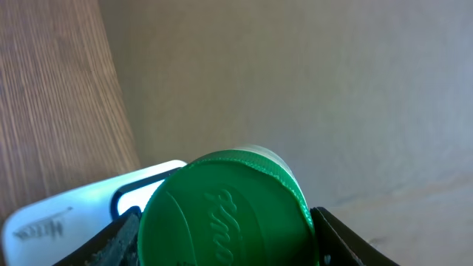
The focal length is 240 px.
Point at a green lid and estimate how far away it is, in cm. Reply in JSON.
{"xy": [227, 214], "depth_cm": 7.8}
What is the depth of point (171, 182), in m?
0.079
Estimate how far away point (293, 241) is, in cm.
7.6
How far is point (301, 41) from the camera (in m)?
0.277
